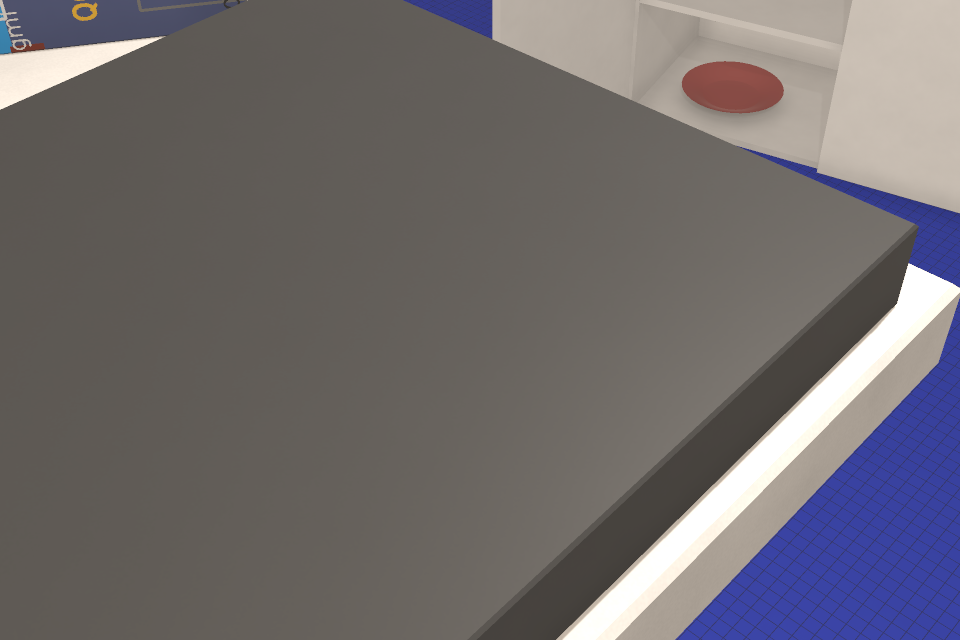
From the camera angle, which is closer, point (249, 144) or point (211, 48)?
point (249, 144)

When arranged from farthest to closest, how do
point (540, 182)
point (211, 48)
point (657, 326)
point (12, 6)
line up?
point (12, 6) → point (211, 48) → point (540, 182) → point (657, 326)

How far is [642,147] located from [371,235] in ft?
0.25

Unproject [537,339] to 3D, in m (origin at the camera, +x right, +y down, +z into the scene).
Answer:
(0.012, 0.004, 0.261)

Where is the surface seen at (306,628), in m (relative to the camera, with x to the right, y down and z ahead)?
(-0.029, 0.052, 0.206)

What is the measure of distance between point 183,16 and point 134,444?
0.718 feet

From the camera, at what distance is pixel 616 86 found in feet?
6.59

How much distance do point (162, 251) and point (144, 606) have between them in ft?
0.33

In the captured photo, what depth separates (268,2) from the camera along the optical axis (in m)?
0.38

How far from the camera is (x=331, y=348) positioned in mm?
259

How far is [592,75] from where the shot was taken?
193.5 centimetres

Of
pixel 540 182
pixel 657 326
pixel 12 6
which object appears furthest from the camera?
pixel 12 6

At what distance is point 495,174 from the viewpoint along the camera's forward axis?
307 millimetres

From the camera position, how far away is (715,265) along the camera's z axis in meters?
0.28

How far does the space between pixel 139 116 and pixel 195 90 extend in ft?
0.06

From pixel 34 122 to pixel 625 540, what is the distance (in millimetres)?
199

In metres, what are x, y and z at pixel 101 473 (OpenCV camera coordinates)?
(-0.073, 0.029, 0.233)

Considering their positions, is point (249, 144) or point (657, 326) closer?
point (657, 326)

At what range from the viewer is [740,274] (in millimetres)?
276

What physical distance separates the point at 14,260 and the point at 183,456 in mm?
80

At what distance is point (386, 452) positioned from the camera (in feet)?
0.78

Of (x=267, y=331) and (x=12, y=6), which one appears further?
(x=12, y=6)

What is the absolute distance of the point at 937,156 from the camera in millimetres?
1816
